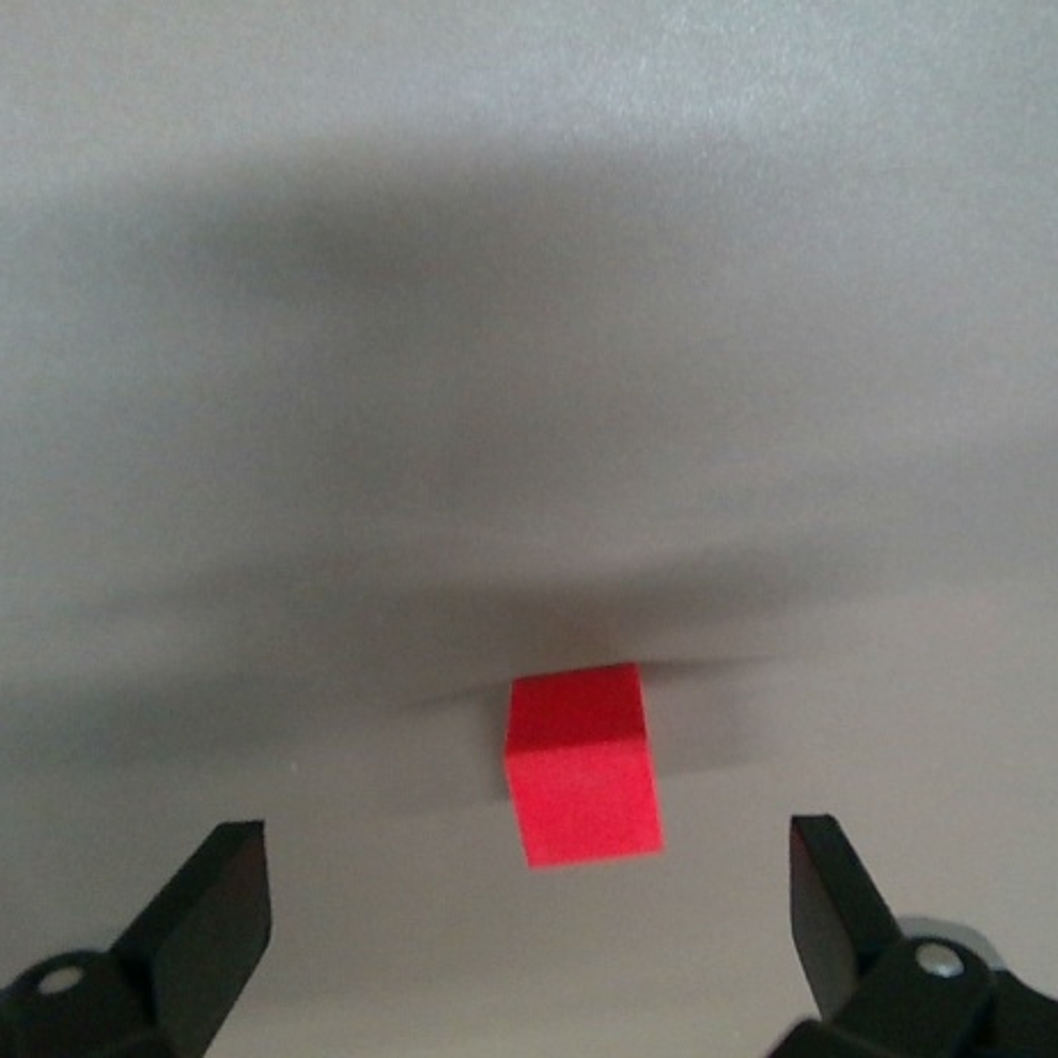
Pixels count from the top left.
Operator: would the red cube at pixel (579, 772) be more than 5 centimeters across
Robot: no
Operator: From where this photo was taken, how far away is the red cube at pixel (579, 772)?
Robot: I'd estimate 21.4 centimeters.
